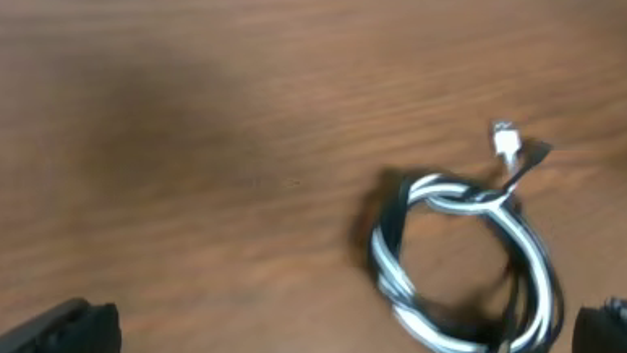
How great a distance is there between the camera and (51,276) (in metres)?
0.289

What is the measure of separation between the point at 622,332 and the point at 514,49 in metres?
0.365

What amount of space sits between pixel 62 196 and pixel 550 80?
1.168 ft

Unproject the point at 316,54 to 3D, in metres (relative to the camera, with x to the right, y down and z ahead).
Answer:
(0.003, -0.087, 0.371)

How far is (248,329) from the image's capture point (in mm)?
299

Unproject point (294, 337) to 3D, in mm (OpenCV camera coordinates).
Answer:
(-10, 90, 302)

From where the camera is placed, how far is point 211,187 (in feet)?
1.058

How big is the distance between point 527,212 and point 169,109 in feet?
0.819

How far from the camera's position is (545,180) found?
37.1cm

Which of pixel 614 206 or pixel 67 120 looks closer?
pixel 67 120

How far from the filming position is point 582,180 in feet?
1.239

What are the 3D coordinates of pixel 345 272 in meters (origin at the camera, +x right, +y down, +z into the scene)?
(0.020, 0.058, 0.320)

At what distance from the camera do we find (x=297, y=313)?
1.007ft

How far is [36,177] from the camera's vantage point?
305 millimetres

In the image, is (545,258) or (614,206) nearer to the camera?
(545,258)

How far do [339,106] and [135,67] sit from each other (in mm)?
134

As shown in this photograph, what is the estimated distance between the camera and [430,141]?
364mm

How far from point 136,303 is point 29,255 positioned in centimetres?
6.2

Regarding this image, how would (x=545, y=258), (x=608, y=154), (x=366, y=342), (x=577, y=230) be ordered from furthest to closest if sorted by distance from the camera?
(x=608, y=154) → (x=577, y=230) → (x=545, y=258) → (x=366, y=342)

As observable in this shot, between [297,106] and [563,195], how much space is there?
20.2 centimetres

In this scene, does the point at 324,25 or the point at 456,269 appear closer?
the point at 456,269

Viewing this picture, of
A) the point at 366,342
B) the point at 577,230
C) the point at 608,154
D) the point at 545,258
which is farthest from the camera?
the point at 608,154

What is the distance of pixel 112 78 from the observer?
1.096 ft
